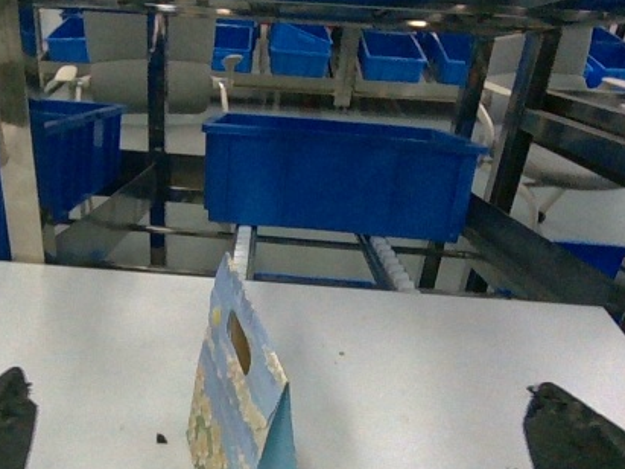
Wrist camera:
Are my finger tips less than 50 cm off from the bag? Return a boolean. true
